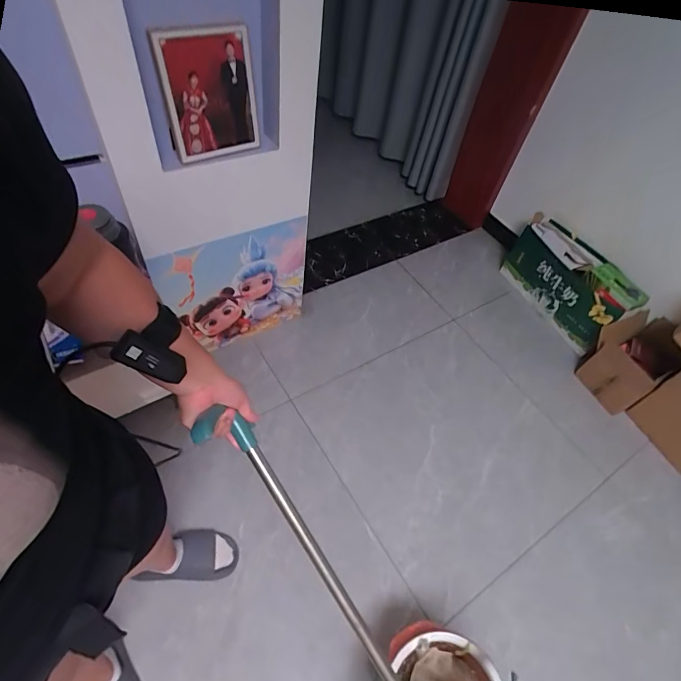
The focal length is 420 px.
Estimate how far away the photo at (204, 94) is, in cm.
91.3
